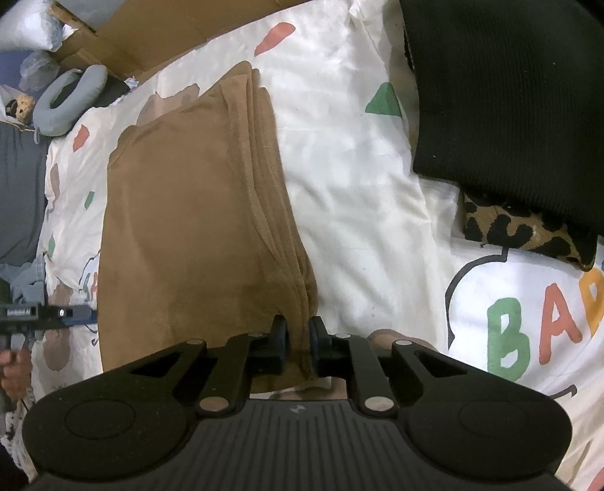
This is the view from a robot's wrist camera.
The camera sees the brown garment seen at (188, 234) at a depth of 201 millimetres.
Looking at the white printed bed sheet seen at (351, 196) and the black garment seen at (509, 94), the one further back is the white printed bed sheet.
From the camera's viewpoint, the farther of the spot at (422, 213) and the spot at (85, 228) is the spot at (85, 228).
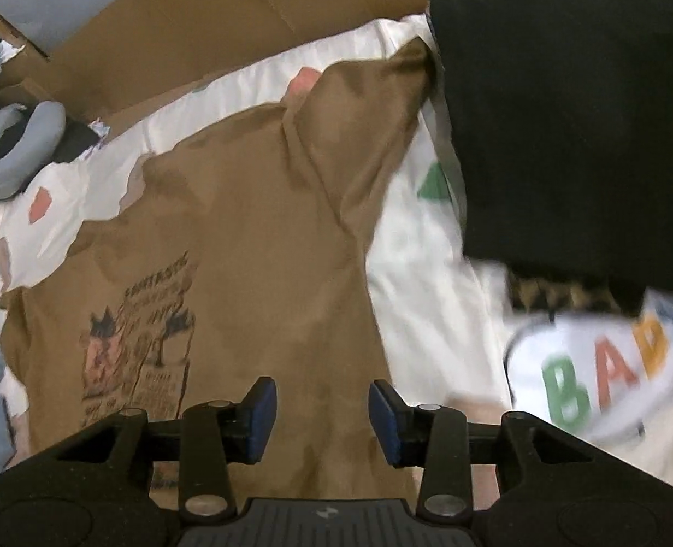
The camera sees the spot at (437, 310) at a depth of 278 millimetres.
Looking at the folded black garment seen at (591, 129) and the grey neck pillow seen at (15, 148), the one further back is the grey neck pillow.
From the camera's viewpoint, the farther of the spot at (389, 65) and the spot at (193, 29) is the spot at (193, 29).
